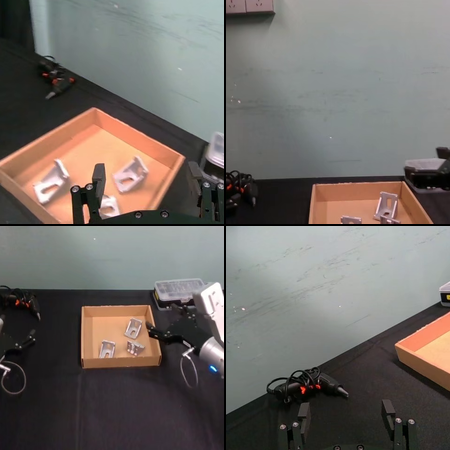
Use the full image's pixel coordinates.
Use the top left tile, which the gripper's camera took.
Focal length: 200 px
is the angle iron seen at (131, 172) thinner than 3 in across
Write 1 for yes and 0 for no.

1

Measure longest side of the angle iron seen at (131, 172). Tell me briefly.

Approximately 2.2 in.

